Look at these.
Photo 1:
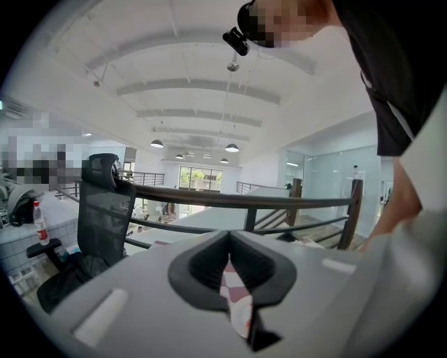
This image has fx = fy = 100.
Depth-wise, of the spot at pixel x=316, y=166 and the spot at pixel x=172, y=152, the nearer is the spot at pixel x=316, y=166.
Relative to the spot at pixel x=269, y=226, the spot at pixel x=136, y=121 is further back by 4 feet.
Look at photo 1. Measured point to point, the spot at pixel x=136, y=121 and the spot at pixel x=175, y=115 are 6 feet apart.
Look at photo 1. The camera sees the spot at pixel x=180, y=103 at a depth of 10 feet.
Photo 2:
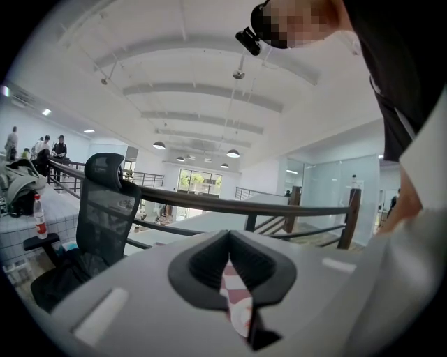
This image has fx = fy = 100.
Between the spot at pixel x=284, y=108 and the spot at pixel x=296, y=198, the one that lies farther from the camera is the spot at pixel x=284, y=108.
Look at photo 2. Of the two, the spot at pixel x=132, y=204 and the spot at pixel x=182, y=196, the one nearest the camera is the spot at pixel x=132, y=204.
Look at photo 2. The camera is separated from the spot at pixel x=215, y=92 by 8 feet.
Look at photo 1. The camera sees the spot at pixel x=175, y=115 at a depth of 11 feet.
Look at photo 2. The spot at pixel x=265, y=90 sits 7 feet from the camera.
